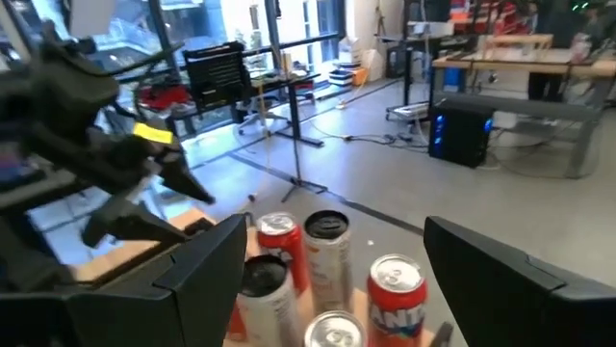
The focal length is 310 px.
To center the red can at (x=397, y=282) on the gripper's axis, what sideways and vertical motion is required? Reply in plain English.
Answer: It's 3.0 inches to the right and 6.5 inches down.
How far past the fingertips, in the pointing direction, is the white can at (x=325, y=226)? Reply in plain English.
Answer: The white can at (x=325, y=226) is 8.9 inches ahead.
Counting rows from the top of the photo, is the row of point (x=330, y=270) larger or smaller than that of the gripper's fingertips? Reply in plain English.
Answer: The row number is larger for point (x=330, y=270).
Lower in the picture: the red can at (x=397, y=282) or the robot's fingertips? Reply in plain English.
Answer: In the picture, the red can at (x=397, y=282) appears lower than the robot's fingertips.
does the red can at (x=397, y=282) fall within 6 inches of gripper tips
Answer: no
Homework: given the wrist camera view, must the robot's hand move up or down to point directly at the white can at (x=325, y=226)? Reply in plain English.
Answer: Down, as the camera sees it.
